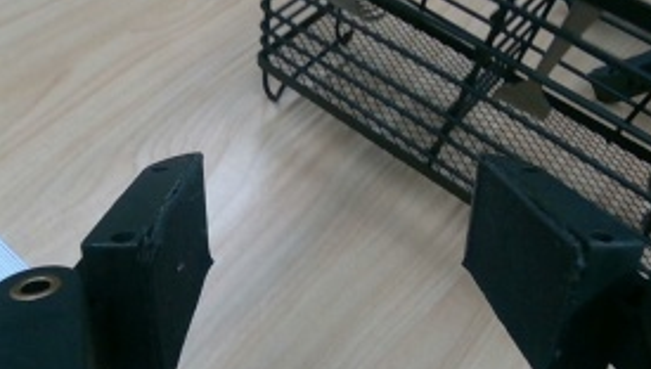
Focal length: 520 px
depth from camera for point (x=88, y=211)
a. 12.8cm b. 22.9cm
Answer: b. 22.9cm
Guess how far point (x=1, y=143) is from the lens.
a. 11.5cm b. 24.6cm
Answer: b. 24.6cm
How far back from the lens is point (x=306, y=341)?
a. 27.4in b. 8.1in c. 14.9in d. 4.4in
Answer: b. 8.1in
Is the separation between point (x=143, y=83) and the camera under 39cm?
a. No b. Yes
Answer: b. Yes
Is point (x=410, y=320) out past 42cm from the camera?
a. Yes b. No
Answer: b. No
